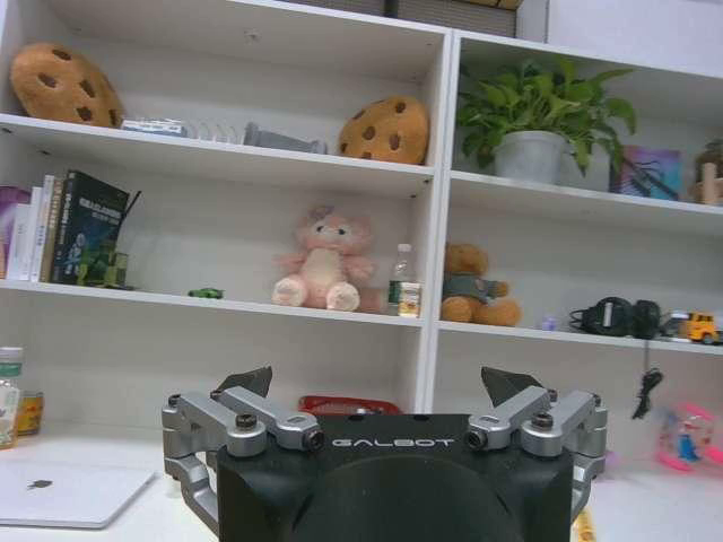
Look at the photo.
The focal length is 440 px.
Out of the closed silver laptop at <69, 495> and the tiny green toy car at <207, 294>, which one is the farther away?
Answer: The tiny green toy car
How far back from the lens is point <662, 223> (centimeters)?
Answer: 121.2 centimeters
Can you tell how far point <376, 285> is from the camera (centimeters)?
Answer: 122.1 centimeters
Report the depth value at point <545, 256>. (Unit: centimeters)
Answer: 128.5 centimeters
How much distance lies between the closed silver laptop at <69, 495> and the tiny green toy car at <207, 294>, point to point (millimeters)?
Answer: 443 millimeters
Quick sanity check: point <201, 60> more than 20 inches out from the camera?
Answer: Yes
